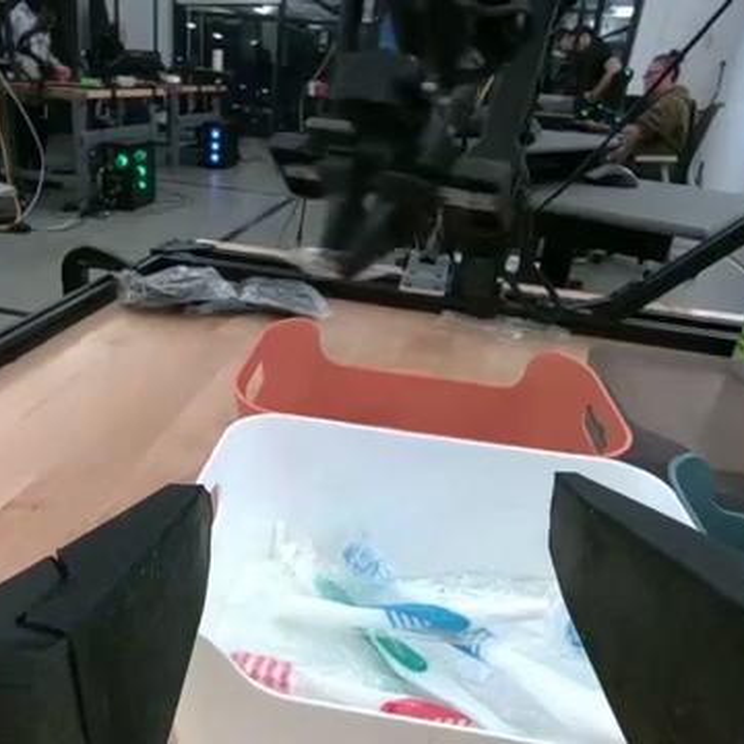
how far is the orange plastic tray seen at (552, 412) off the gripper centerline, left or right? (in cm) 13.9cm right
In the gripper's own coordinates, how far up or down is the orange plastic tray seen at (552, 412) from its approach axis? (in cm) 11.0cm down
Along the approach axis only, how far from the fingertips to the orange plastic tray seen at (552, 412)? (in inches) 11.8in
